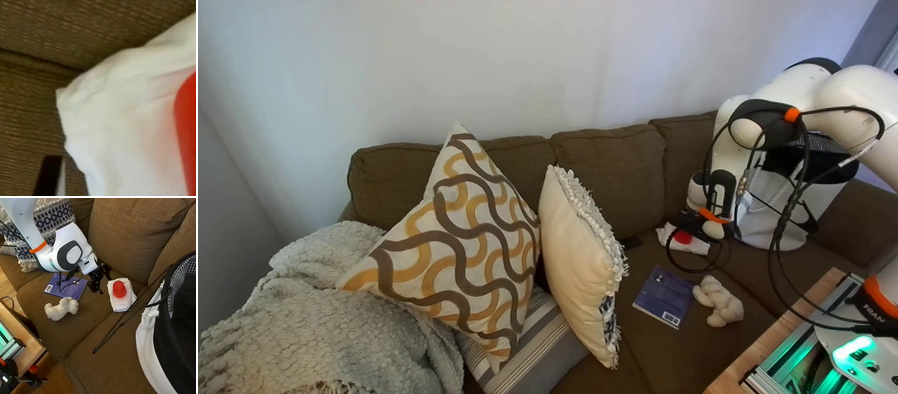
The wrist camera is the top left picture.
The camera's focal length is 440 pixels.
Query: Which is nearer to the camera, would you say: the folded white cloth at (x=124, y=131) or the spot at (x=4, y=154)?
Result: The folded white cloth at (x=124, y=131)
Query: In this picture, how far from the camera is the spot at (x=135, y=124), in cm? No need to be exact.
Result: 27 centimetres
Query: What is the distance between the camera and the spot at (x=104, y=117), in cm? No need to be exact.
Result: 27 centimetres
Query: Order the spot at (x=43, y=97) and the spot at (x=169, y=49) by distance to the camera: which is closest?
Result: The spot at (x=169, y=49)
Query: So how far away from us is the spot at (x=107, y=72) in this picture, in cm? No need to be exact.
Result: 26 centimetres
